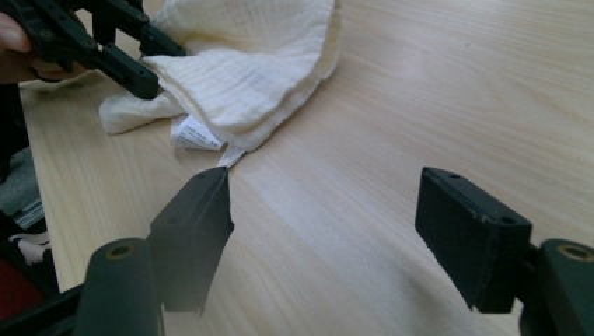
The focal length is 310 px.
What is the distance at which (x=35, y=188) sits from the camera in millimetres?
1298

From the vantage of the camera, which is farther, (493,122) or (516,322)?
(493,122)

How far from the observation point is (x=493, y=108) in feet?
0.547

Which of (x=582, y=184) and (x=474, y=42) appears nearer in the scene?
(x=582, y=184)

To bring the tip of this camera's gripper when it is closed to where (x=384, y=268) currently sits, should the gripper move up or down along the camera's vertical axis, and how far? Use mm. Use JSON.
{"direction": "down", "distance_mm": 36}

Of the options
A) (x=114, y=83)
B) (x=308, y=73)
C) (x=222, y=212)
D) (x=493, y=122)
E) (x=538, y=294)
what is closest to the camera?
(x=538, y=294)

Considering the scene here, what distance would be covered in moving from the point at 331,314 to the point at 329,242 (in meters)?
0.031

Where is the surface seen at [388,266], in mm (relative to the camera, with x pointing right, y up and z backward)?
(39, -42, -128)

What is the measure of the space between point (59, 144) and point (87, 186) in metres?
0.070

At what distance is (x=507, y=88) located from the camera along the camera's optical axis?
173 mm

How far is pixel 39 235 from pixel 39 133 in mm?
118

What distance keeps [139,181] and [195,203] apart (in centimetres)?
14.1

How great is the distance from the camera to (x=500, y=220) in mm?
67

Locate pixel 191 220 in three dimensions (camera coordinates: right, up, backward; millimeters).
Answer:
(-24, -12, -69)

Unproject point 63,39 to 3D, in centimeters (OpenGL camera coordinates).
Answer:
(-15.1, 8.3, -19.6)

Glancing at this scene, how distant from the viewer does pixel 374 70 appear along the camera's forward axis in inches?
8.25

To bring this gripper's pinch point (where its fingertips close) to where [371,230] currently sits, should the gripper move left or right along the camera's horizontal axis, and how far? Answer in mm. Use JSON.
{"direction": "right", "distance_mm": 26}

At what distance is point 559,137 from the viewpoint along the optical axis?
14.7 cm

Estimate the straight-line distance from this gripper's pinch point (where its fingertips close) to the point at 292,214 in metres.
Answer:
0.047

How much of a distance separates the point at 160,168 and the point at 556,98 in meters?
0.234

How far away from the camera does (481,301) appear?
0.070m

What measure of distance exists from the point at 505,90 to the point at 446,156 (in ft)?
0.198

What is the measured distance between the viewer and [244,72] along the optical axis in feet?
0.677

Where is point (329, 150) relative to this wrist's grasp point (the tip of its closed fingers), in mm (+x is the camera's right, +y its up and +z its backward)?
(10, 16, -62)

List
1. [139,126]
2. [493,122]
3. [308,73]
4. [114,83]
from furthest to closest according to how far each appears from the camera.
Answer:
[114,83] > [139,126] > [308,73] > [493,122]

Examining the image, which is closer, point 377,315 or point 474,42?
point 377,315

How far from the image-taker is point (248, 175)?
17.7 cm
